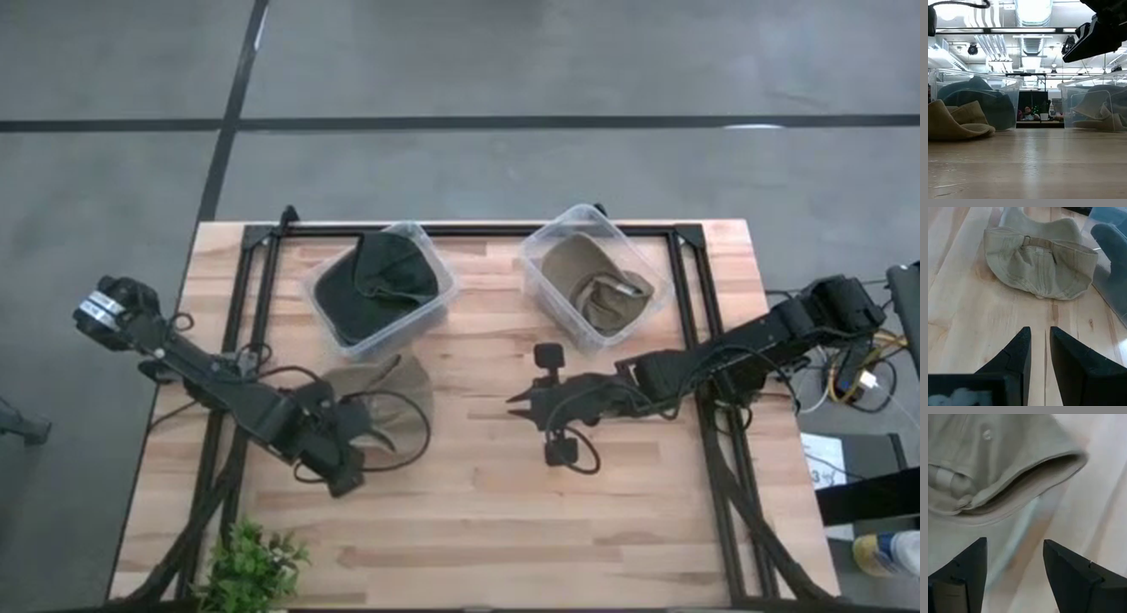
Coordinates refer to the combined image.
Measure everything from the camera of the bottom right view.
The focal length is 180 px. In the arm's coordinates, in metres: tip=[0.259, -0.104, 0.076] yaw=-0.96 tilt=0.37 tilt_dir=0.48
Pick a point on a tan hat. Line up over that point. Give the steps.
Tan hat: pixel (961, 480)
Going straight down, the gripper lands at: (1008, 535)
Error right in the image ≈ -0.045 m
Error up in the image ≈ 0.053 m
Image right, in the arm's axes = (cos(yaw), sin(yaw)) = (cos(-0.96), sin(-0.96)) = (0.574, -0.819)
Image up, in the arm's axes = (-sin(yaw), cos(yaw)) = (0.819, 0.574)
Move = error right · image right + error up · image up = -0.045 · (0.574, -0.819) + 0.053 · (0.819, 0.574) = (0.018, 0.067) m
Goal = tip + move = (0.259, -0.104) + (0.018, 0.067) = (0.277, -0.037) m
Length of the move = √(0.018² + 0.067²) = 0.069 m
Already lined up (within 0.02 m)? 0.069 ≥ 0.02, so no
